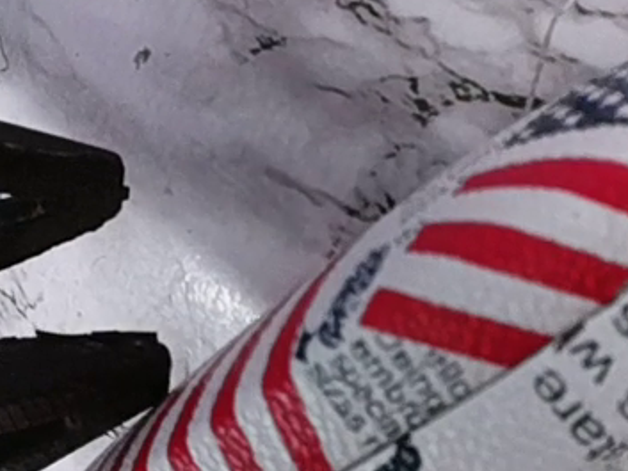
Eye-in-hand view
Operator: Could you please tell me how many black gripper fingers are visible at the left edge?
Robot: Two gripper fingers.
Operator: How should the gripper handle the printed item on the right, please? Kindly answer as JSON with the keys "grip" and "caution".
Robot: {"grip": "Close the fingers gently around its edge or body", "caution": "Avoid squeezing hard or scraping the printed surface"}
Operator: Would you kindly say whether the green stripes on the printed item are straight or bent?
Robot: The stripes are red and white, not green; some look bent.
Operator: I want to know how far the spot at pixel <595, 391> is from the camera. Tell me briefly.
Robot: From the viewpoint of this photo, the spot at pixel <595, 391> is 4.3 cm away.
